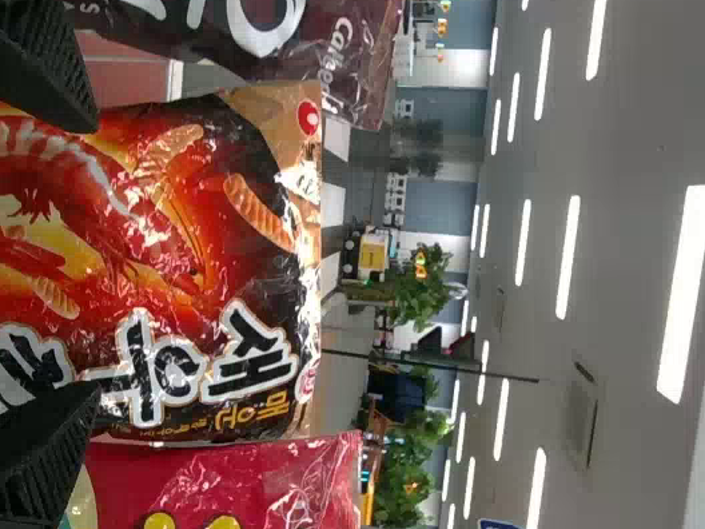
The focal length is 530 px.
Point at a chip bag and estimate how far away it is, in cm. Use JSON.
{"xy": [270, 7], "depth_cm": 21.0}
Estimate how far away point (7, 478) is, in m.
0.106
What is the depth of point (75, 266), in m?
0.187
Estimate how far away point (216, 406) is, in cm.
21.8
